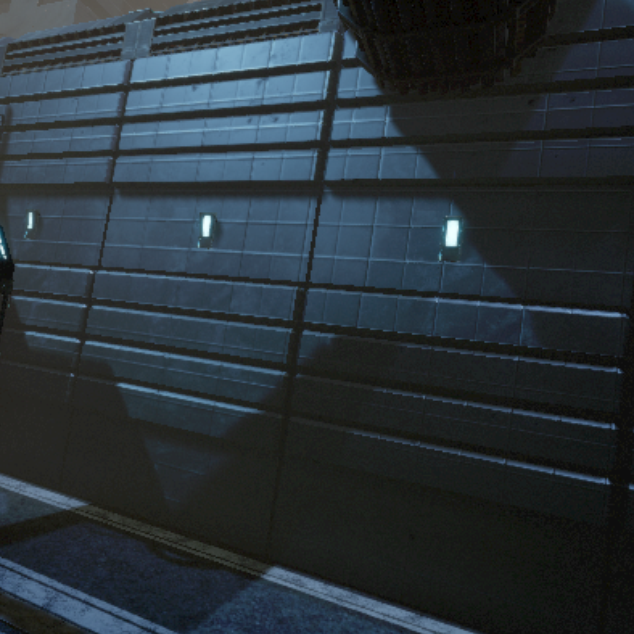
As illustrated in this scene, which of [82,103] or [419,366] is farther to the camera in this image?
[82,103]

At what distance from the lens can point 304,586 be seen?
392 inches

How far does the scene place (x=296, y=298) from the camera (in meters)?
11.3

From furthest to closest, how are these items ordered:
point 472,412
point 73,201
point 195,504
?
1. point 73,201
2. point 195,504
3. point 472,412

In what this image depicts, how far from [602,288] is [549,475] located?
3.43m

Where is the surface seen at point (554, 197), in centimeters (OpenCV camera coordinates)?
(436, -224, 1031)

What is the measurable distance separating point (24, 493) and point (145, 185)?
8453mm

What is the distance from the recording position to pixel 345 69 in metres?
11.8

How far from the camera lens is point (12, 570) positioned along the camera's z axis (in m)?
8.14

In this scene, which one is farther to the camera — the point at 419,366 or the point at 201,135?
the point at 201,135

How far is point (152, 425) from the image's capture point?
12173 millimetres

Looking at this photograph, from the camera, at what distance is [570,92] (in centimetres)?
1036

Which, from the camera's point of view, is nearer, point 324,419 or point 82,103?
point 324,419

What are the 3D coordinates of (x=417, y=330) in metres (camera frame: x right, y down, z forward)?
(1.91, 0.28, 10.45)

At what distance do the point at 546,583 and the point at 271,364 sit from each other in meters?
6.41

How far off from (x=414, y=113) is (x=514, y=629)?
9.98 metres

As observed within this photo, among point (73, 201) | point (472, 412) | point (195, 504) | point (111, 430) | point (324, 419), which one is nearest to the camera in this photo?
point (472, 412)

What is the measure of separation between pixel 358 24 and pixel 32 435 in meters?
12.6

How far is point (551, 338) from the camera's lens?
9.75 m

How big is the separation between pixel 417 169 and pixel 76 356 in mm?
9566

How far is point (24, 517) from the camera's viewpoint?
10.6 m

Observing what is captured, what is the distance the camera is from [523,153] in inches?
409

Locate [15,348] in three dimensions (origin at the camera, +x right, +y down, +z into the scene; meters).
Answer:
(-8.56, 0.89, 13.62)
